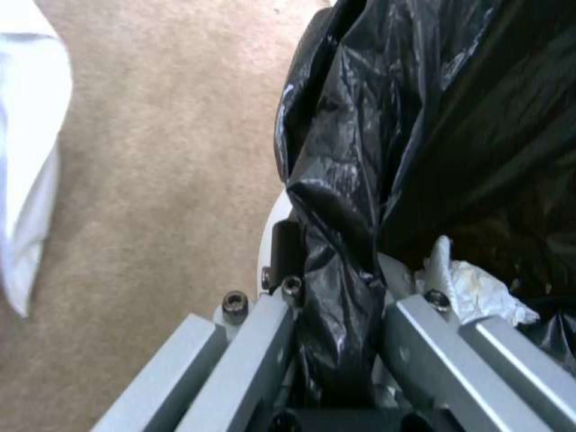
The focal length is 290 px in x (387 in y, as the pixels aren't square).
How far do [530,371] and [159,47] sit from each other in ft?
2.006

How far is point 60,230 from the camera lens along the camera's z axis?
0.383 metres

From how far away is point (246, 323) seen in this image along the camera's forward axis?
0.091m

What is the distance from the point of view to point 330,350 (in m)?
0.093

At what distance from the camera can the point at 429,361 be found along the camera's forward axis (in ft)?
0.274

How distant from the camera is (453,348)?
0.266 ft

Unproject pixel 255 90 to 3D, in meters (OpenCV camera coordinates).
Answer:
(-0.059, -0.169, 0.531)

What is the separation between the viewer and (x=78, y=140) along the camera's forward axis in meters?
0.437

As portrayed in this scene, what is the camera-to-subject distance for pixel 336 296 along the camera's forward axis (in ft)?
0.311

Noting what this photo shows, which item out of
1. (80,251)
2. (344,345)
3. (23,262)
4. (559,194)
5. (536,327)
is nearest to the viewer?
(344,345)

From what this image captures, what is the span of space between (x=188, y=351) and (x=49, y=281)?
0.385m

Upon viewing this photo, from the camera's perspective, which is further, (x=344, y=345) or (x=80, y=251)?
(x=80, y=251)

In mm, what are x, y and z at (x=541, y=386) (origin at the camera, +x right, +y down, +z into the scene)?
(62, 32, 71)

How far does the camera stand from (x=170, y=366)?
3.05 inches

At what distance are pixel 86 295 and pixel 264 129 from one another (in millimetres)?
314

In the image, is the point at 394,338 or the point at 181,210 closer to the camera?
the point at 394,338

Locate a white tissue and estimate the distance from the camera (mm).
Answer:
[474, 288], 217 mm

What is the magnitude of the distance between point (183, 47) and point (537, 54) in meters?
0.541

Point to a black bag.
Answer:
[420,120]
